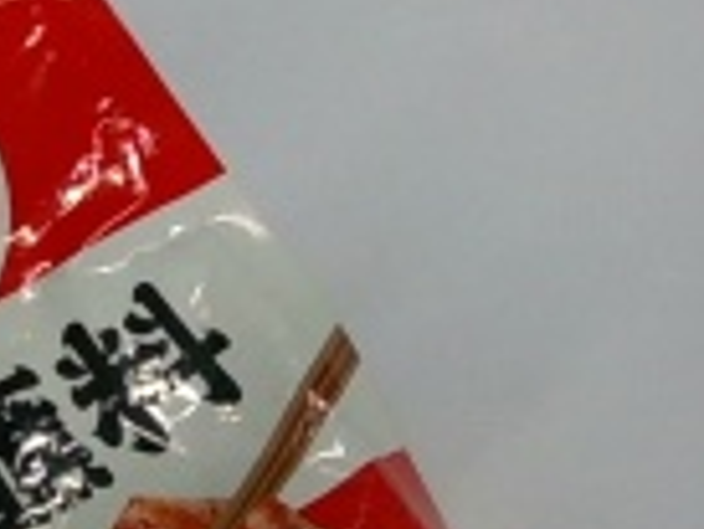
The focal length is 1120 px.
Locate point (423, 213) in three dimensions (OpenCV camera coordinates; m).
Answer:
(0.013, -0.010, 0.216)

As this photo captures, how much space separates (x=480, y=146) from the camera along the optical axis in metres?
0.226

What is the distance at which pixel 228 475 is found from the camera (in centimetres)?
17.5

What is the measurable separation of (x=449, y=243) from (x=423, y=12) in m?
0.053

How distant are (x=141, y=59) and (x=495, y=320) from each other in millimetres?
82

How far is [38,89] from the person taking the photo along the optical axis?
199 millimetres

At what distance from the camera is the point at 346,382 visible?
0.191 meters

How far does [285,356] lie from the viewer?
190mm

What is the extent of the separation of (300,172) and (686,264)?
7.6 centimetres

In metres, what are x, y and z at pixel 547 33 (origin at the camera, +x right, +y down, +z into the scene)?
(0.040, -0.049, 0.243)

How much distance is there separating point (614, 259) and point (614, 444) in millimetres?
36

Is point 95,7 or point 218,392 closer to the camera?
point 218,392

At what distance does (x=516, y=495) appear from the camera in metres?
0.199

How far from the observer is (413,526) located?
7.05 inches

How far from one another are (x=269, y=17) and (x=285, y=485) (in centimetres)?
9.7

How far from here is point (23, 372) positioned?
177 millimetres

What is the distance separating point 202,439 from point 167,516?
0.047 feet

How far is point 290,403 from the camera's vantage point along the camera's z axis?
7.27 inches

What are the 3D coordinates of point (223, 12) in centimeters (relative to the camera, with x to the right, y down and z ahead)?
(-2.6, -5.1, 22.1)
